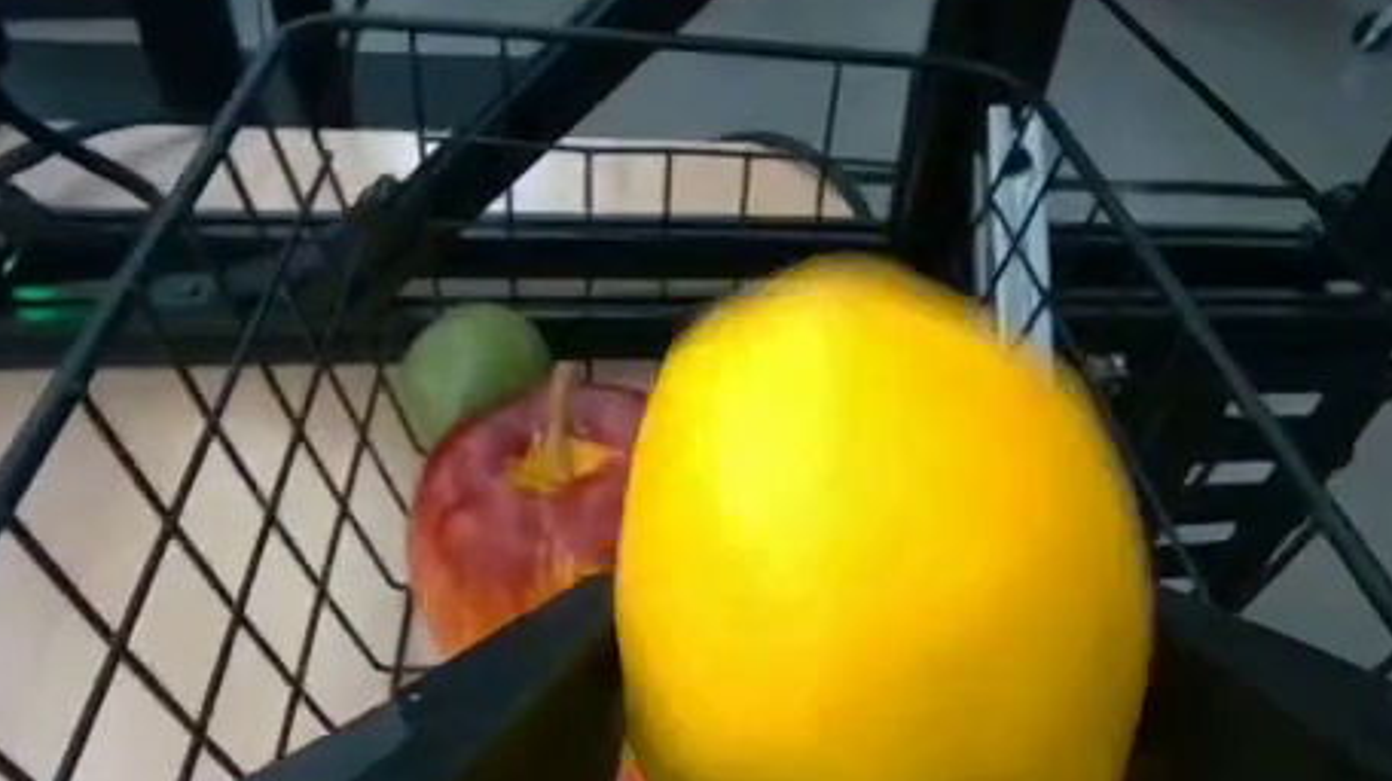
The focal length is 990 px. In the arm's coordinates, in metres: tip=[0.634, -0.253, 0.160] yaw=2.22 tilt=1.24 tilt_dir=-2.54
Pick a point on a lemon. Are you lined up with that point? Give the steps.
Lemon: at (883, 623)
Spot straight below the gripper: (869, 637)
Gap right in the image ≈ -0.006 m
Gap up in the image ≈ -0.023 m
Image right, in the arm's axes = (cos(yaw), sin(yaw)) = (cos(2.22), sin(2.22)) = (-0.605, 0.797)
Image up, in the arm's axes = (-sin(yaw), cos(yaw)) = (-0.797, -0.605)
Move = gap right × image right + gap up × image up = -0.006 × (-0.605, 0.797) + (-0.023) × (-0.797, -0.605) = (0.022, 0.009) m
Target = tip + move = (0.634, -0.253) + (0.022, 0.009) = (0.656, -0.244) m
Distance to move = √(0.022² + 0.009²) = 0.024 m
Lined up (within 0.02 m)? 0.024 ≥ 0.02, so no
